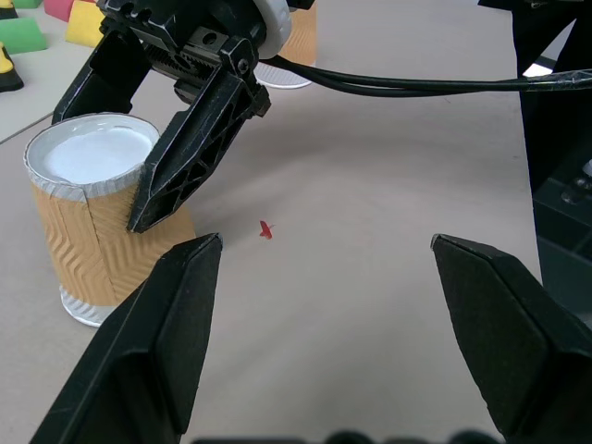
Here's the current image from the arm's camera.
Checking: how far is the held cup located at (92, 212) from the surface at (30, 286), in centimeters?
About 9.2 centimeters.

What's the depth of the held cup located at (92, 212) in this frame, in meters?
About 0.150 meters.

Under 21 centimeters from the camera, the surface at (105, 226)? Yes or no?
Yes.

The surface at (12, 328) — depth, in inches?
About 7.3 inches.

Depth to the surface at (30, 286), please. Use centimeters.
About 20.2 centimeters.

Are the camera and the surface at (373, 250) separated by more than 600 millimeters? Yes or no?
No.

